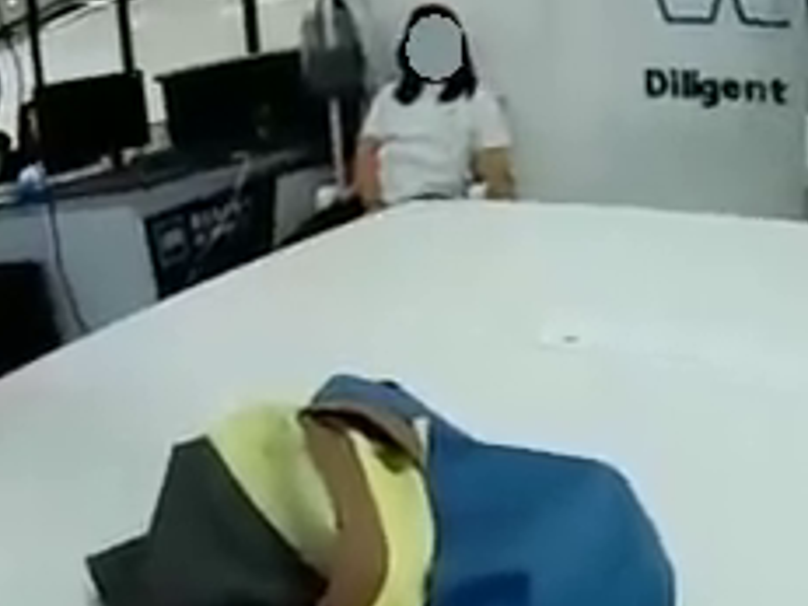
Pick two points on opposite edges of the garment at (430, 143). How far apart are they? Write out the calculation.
Physical size ≈ 44.1 cm
Opposite edges: (372, 143), (508, 143)
Size in the image = 508 - 372 = 136 px
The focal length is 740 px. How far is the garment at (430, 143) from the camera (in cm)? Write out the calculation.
Depth = focal length × physical size / size in the image = 740 × 44.1 / 136 = 240.0 cm
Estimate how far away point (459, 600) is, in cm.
26.6
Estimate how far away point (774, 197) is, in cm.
234.0
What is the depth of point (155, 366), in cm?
62.9
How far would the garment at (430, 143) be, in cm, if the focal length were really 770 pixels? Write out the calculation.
Depth = focal length × physical size / size in the image = 770 × 44.1 / 136 = 249.7 cm
